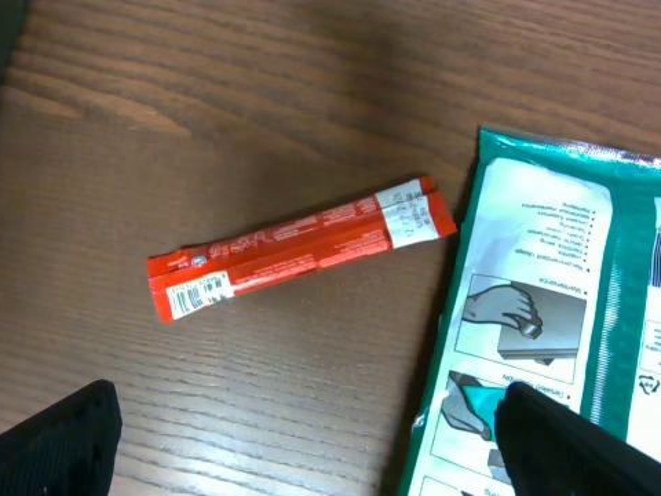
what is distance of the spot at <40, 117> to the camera about 232 mm
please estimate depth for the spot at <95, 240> about 228 mm
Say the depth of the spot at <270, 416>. about 226 mm
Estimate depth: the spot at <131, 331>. about 225 mm
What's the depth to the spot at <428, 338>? about 237 mm
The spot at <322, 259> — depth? about 228 mm
